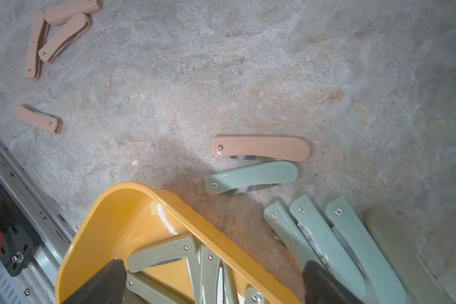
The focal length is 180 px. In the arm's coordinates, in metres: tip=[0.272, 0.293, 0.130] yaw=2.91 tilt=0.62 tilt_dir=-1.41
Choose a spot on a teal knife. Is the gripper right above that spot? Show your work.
Teal knife: pixel (250, 178)
Going straight down, the gripper lands at: (240, 221)
Offset right in the image ≈ 0.012 m
Offset up in the image ≈ 0.044 m
Image right, in the arm's axes = (cos(yaw), sin(yaw)) = (cos(2.91), sin(2.91)) = (-0.973, 0.230)
Image up, in the arm's axes = (-sin(yaw), cos(yaw)) = (-0.230, -0.973)
Move = offset right * image right + offset up * image up = 0.012 * (-0.973, 0.230) + 0.044 * (-0.230, -0.973) = (-0.022, -0.040) m
Target = tip + move = (0.272, 0.293) + (-0.022, -0.040) = (0.250, 0.253) m
Length of the move = sqrt((-0.022)^2 + (-0.040)^2) = 0.046 m
Lined up (within 0.02 m)? 0.046 >= 0.02, so no
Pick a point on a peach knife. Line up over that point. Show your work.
Peach knife: pixel (260, 148)
Going straight down, the gripper lands at: (240, 221)
Offset right in the image ≈ 0.025 m
Offset up in the image ≈ 0.074 m
Image right, in the arm's axes = (cos(yaw), sin(yaw)) = (cos(2.91), sin(2.91)) = (-0.973, 0.230)
Image up, in the arm's axes = (-sin(yaw), cos(yaw)) = (-0.230, -0.973)
Move = offset right * image right + offset up * image up = 0.025 * (-0.973, 0.230) + 0.074 * (-0.230, -0.973) = (-0.041, -0.066) m
Target = tip + move = (0.272, 0.293) + (-0.041, -0.066) = (0.231, 0.227) m
Length of the move = sqrt((-0.041)^2 + (-0.066)^2) = 0.078 m
Lined up before the move (within 0.02 m)? 0.078 >= 0.02, so no
